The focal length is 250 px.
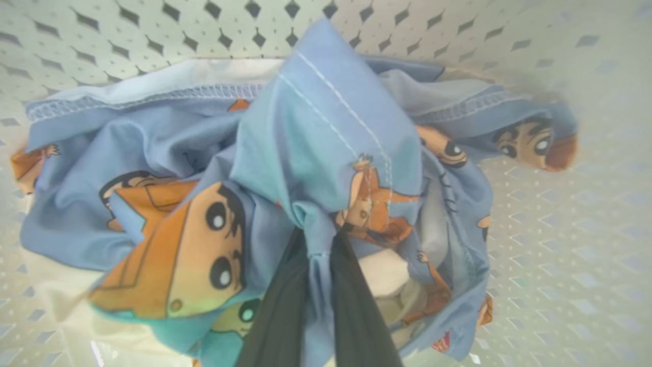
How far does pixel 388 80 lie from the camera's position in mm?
99

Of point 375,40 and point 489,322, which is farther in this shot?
point 489,322

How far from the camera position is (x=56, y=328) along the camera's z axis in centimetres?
12.0

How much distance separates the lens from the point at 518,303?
128mm

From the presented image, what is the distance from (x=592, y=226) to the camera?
0.307ft

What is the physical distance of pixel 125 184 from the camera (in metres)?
0.10

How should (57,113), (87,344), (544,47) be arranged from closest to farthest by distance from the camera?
(544,47), (57,113), (87,344)

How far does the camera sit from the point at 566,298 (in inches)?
4.18

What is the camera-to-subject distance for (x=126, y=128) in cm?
10.4

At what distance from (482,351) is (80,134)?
244 millimetres

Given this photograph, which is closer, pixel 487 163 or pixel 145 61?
pixel 145 61

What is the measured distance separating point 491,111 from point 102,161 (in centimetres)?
16.4

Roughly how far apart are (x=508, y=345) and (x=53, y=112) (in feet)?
0.83

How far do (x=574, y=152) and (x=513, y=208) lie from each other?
40mm

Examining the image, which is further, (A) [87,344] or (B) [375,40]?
(A) [87,344]

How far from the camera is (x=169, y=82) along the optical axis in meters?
0.09

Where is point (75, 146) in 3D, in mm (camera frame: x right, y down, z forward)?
(-116, -14, 111)

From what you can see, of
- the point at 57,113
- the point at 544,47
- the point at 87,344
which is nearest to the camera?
the point at 544,47

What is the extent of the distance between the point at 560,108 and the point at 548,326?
0.338ft

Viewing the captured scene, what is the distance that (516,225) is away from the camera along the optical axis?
124 millimetres

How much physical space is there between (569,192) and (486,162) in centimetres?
3.9

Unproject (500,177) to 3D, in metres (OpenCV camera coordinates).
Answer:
(0.092, 0.000, 0.128)

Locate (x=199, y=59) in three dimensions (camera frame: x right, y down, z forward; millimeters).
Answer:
(-44, -42, 88)
